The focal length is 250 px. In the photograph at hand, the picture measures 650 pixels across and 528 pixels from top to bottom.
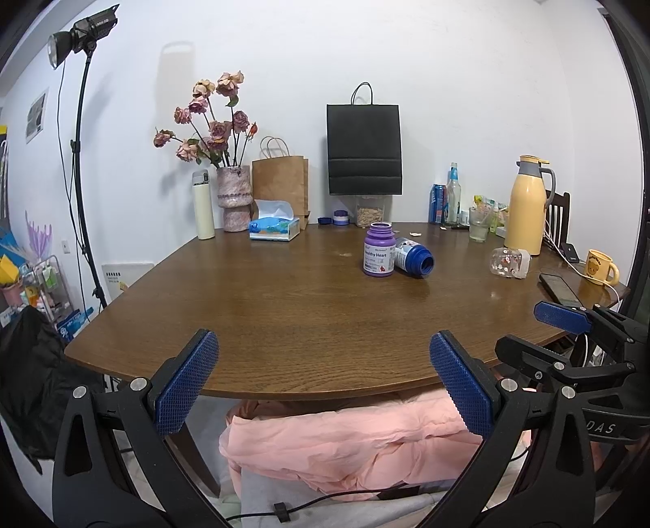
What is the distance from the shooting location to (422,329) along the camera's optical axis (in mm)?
318

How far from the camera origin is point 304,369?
256 millimetres

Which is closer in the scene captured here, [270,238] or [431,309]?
[431,309]

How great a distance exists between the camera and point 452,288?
0.43 meters

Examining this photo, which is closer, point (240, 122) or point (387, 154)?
point (240, 122)

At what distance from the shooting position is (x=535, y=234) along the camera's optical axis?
0.56 m

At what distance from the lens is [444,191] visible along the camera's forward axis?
0.91 m

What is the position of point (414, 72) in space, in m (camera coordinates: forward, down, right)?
(0.754, -0.770, 0.373)

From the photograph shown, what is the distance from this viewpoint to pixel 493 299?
1.230 feet

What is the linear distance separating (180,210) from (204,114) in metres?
0.41

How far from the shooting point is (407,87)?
0.78 m

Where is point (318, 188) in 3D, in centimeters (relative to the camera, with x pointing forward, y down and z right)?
(92.7, -27.6, -1.9)

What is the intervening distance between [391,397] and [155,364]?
0.29m

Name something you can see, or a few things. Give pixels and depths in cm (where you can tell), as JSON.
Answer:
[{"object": "upright purple bottle", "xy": [379, 256], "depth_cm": 46.5}, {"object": "clear plastic cup", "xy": [510, 263]}, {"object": "yellow thermos", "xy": [527, 207], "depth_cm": 56.0}, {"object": "yellow mug", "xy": [600, 265]}, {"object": "blue bottle", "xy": [414, 256], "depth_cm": 45.6}, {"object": "brown table", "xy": [304, 316], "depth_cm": 35.9}]

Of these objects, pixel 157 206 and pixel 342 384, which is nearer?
pixel 342 384

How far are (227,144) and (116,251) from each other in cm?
85.2

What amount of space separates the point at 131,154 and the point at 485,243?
4.810 feet

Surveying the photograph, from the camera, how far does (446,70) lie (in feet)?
2.44
